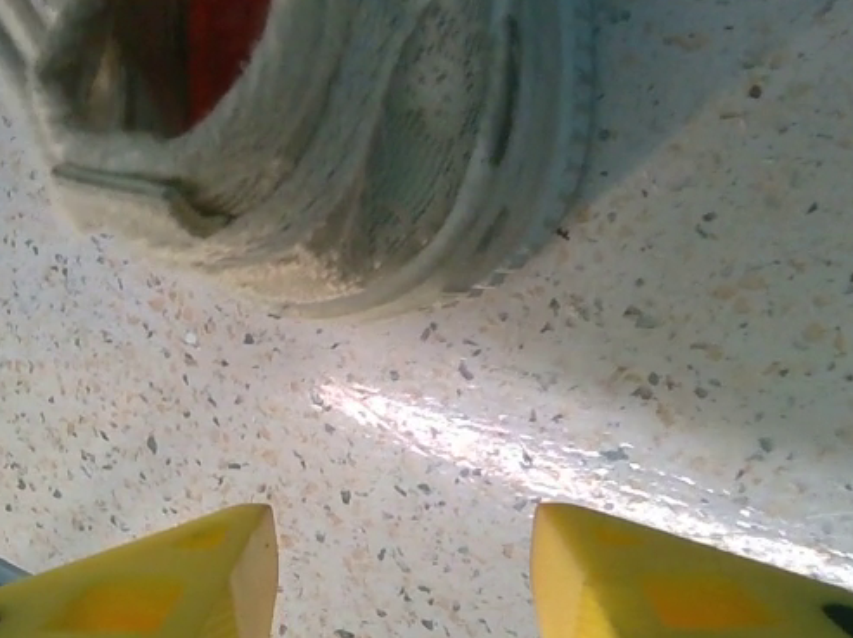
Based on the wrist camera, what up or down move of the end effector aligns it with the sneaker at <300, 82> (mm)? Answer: 61 millimetres up
